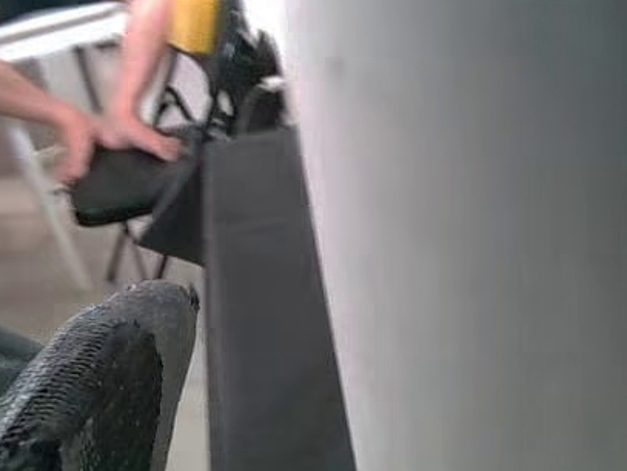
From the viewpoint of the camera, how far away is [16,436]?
6.3 centimetres

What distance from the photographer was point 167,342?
89mm

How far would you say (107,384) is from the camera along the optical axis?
7.3cm

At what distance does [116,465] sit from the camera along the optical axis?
72 millimetres

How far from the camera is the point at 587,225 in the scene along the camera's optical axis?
1.80 inches

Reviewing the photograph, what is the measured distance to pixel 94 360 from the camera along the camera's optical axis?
0.244ft

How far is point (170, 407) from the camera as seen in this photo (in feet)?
0.286

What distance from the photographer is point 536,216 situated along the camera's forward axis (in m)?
0.049

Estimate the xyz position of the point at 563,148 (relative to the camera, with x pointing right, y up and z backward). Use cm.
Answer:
(1.9, 0.7, -4.6)

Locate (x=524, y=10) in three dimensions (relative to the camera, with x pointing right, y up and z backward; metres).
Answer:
(0.017, 0.019, -0.050)

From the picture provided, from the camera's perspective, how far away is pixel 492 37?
54 millimetres

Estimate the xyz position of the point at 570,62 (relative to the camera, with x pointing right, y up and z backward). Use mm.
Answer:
(19, 13, -46)
